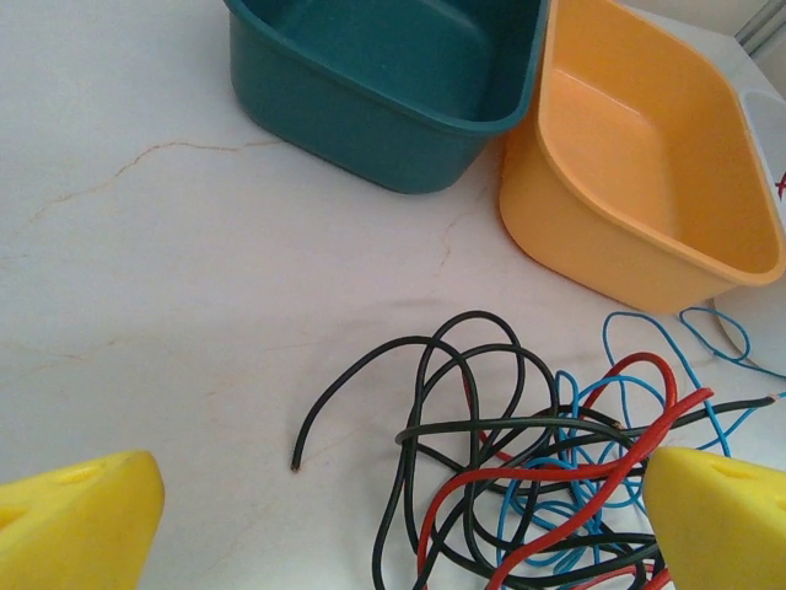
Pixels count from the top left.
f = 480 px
The orange bin @ (639, 184) appears at a camera distance of 0.37 m.
The side-to-side move that centers the gripper on the orange bin @ (639, 184) is 0.18 m right.
